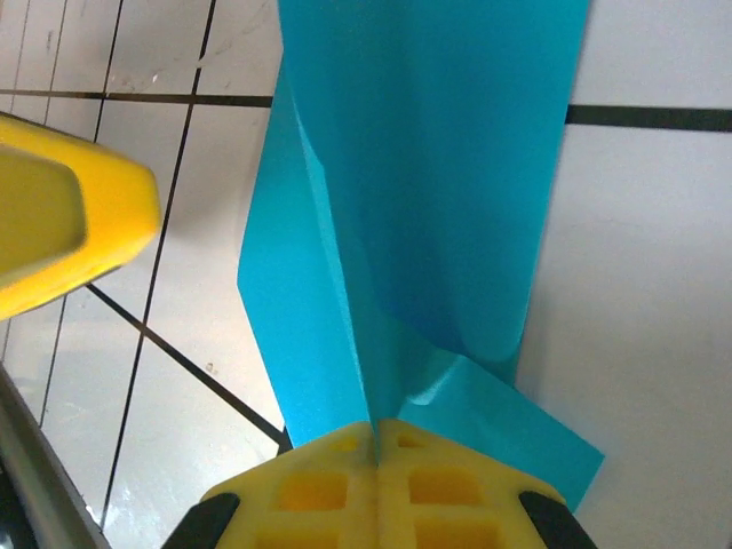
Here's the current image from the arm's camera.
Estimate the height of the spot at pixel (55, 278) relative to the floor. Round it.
~2 in.
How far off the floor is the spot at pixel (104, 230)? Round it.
~2 in.
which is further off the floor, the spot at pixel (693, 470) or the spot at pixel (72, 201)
The spot at pixel (72, 201).
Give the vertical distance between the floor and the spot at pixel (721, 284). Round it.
~0 in.
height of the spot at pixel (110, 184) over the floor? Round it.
~2 in.
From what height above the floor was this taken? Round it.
~4 in.
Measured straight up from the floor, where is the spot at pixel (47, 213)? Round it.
~3 in.
